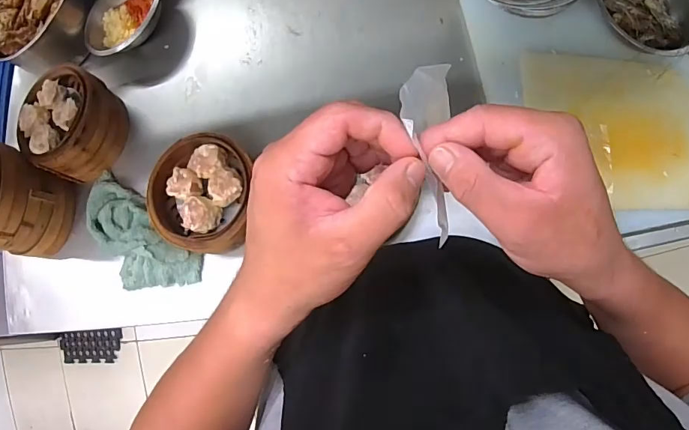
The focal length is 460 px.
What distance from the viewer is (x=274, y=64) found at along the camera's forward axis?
2.029ft

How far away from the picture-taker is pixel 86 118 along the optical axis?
0.526 m

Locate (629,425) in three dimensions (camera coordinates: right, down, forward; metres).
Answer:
(0.143, 0.106, 0.182)

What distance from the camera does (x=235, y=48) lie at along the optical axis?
0.629m

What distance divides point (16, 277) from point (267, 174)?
0.672 meters

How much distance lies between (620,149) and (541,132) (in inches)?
15.51

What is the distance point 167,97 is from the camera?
2.094ft

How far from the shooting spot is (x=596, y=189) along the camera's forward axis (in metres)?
0.207

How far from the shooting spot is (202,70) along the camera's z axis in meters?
0.637

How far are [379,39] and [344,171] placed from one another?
0.408 metres

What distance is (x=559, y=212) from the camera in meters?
0.206

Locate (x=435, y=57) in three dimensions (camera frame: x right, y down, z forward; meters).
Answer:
(0.124, -0.217, 0.598)

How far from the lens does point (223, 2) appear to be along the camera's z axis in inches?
25.62

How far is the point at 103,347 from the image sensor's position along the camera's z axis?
1.490m

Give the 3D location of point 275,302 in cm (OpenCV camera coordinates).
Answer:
(-3.8, 4.7, 24.4)
